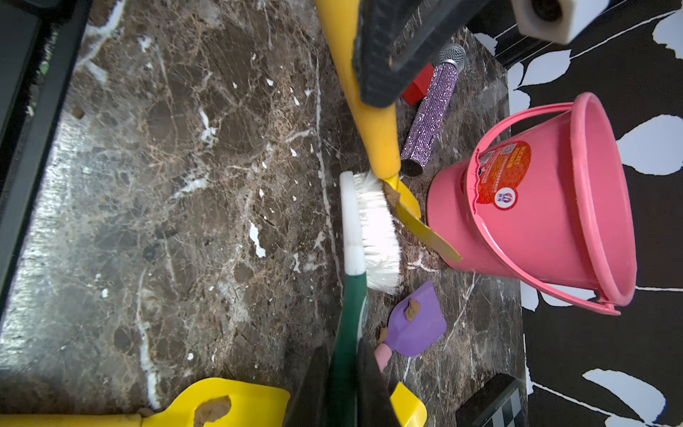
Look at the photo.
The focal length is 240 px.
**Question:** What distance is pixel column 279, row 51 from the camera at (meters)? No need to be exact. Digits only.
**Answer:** 0.25

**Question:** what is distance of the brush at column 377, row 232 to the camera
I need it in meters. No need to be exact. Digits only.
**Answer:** 0.13

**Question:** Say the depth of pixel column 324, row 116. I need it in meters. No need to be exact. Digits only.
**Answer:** 0.28

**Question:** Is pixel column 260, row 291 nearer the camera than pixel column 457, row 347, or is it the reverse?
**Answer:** pixel column 260, row 291

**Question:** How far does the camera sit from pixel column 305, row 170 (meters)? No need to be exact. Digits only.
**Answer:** 0.26

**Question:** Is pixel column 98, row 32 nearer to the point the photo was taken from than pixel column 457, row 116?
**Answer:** Yes

